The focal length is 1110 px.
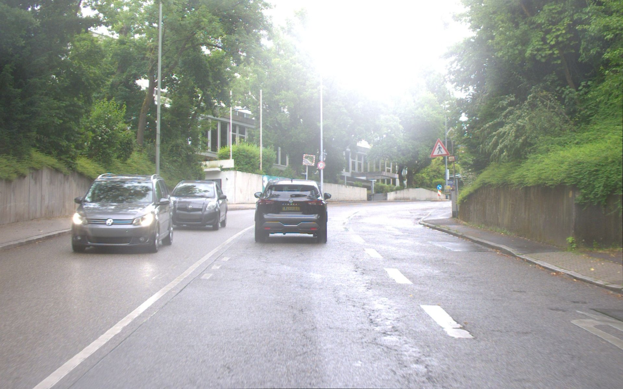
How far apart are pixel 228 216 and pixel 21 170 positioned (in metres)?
6.33

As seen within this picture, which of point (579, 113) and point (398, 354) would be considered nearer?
point (398, 354)

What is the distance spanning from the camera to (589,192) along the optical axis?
80.4 feet

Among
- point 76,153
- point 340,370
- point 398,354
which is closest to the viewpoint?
point 340,370

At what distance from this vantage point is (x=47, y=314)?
39.9 feet

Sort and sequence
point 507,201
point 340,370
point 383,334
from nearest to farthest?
point 340,370 → point 383,334 → point 507,201

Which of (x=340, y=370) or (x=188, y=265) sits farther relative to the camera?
(x=188, y=265)

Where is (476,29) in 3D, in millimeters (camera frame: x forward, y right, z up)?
(39319, 5905, 5653)

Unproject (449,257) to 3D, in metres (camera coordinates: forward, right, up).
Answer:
(22.58, 2.85, -1.34)

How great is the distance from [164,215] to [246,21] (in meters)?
34.7

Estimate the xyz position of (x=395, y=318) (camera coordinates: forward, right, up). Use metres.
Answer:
(12.52, 0.97, -1.43)

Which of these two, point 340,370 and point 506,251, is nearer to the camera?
point 340,370

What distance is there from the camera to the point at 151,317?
11.9 meters

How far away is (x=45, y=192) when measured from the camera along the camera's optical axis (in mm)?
35362

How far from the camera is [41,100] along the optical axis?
33.9 m

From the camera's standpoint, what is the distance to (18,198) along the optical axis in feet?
106

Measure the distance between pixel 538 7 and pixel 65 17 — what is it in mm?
14418

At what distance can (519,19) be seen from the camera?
32.5 m

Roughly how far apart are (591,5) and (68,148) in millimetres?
19246

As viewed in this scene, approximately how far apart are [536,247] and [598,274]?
606 cm

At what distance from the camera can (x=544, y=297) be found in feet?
49.1

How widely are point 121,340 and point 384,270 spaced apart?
8.77 meters

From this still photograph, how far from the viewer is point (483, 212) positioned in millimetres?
39268
